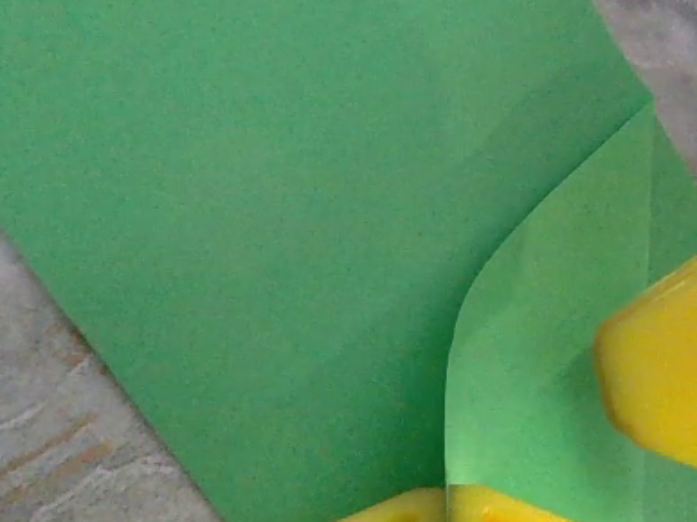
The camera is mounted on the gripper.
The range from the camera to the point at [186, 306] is 87 millimetres.
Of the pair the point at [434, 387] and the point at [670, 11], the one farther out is the point at [670, 11].
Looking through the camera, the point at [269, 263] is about 92 millimetres away.
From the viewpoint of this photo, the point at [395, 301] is 98 millimetres away.
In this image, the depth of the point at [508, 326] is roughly 101 millimetres.
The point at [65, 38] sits 86 millimetres from the camera.
